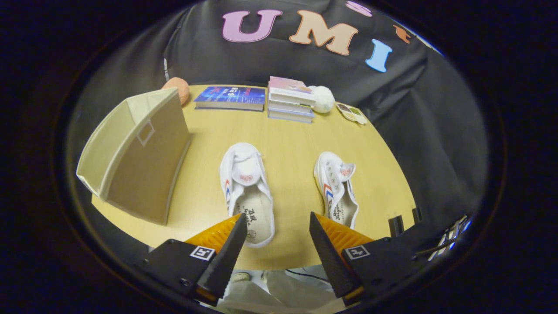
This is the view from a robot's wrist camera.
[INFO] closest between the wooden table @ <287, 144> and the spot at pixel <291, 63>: The wooden table @ <287, 144>
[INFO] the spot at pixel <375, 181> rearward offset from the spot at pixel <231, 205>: 169 mm
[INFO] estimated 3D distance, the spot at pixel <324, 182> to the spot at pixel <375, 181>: 223 mm
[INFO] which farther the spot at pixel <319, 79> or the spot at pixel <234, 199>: The spot at pixel <319, 79>
